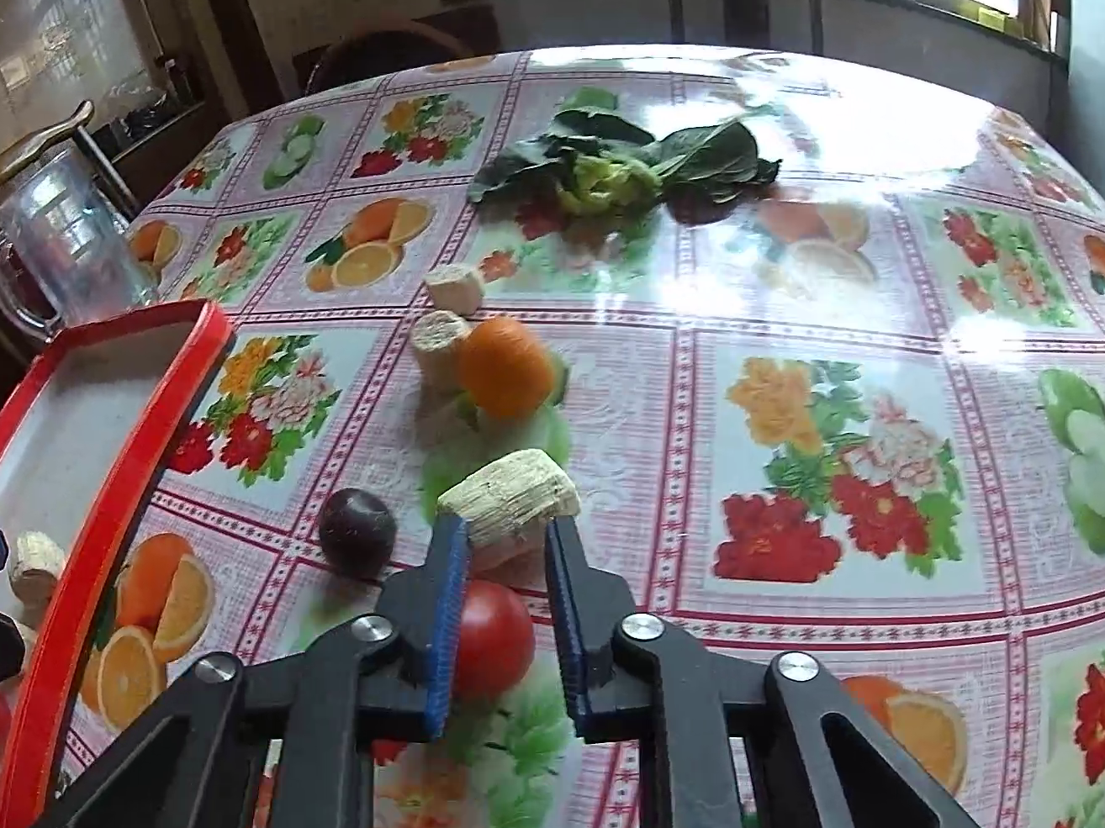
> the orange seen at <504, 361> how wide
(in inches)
1.3 inches
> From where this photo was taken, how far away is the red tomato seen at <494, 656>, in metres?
0.113 metres
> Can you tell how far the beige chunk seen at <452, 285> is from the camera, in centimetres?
22.1 centimetres
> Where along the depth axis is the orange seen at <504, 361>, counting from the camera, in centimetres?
17.0 centimetres
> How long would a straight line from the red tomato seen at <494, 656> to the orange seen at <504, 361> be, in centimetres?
9.3 centimetres
